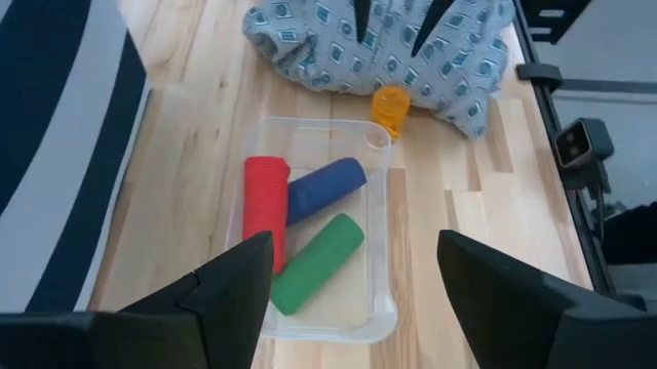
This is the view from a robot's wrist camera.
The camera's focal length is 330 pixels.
> Based on this wrist cam shot, is the tray at column 380, row 255 left of where the TCP is now?
no
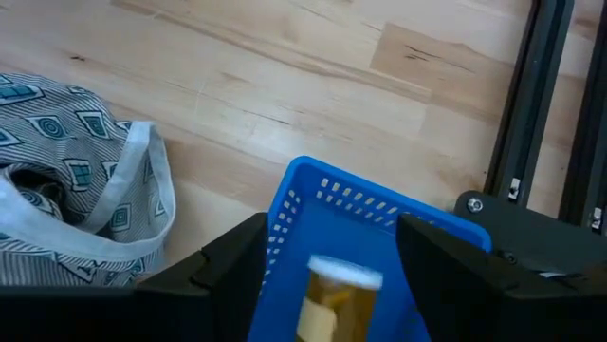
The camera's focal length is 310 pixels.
> Based on this wrist cam shot, is the small blue bin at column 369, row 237 left of where the TCP is now?
no
